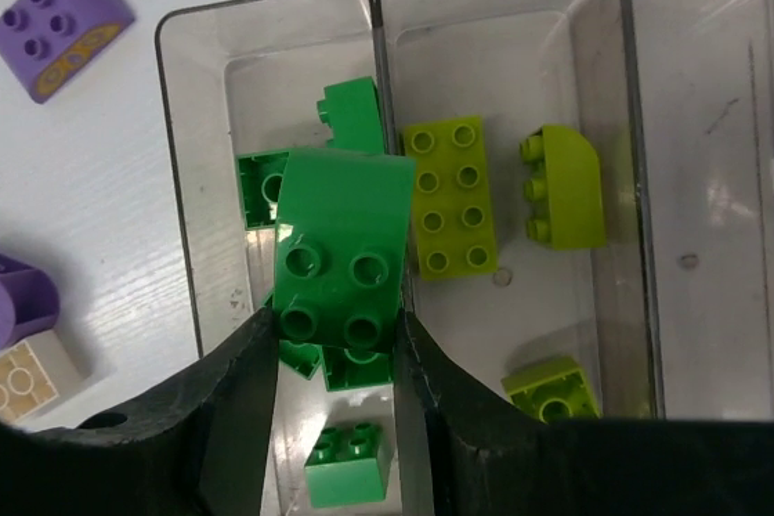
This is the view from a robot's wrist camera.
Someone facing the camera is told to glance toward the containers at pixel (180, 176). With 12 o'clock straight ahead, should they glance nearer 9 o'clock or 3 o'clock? 3 o'clock.
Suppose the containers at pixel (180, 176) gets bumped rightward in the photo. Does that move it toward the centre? Yes.
